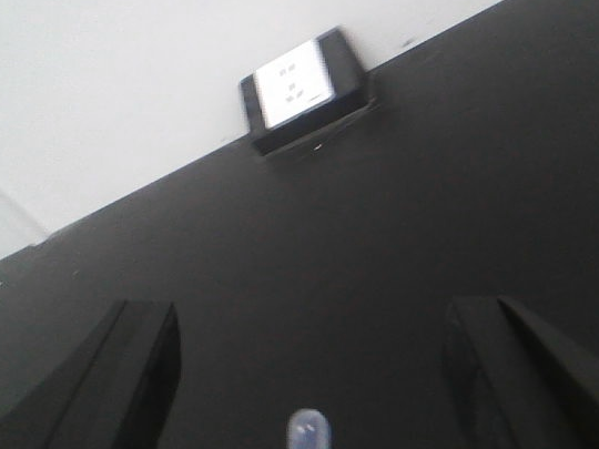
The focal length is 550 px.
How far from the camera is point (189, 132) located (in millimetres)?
712

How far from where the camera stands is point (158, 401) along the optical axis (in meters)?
0.10

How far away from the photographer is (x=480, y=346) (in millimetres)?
96

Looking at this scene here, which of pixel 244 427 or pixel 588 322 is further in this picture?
pixel 244 427

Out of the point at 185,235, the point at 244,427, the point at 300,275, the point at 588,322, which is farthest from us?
the point at 185,235

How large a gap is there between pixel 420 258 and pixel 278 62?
0.35m

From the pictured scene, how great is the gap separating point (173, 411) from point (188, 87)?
16.28 inches

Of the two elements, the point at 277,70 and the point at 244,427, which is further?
the point at 277,70

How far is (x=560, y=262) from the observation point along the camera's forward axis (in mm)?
299

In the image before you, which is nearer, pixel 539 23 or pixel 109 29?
pixel 539 23

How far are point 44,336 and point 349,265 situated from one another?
1.232ft

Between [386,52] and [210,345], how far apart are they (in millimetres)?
389

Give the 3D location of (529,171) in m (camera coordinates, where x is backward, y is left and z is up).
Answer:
(-0.366, -0.156, 0.036)

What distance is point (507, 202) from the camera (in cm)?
35.6

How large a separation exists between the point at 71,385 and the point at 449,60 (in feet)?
1.74

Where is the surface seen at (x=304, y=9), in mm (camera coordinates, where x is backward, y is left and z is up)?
(-596, -6, 240)

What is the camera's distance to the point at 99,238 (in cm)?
72.4

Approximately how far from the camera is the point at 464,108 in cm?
46.7

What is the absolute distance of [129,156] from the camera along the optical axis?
74.5 centimetres

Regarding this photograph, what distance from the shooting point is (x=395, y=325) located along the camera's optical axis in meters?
0.33

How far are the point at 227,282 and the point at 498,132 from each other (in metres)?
0.25

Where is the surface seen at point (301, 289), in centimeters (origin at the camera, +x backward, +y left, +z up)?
(-41.0, -0.1, -4.9)

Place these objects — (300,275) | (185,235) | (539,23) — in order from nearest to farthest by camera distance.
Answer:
(300,275)
(539,23)
(185,235)
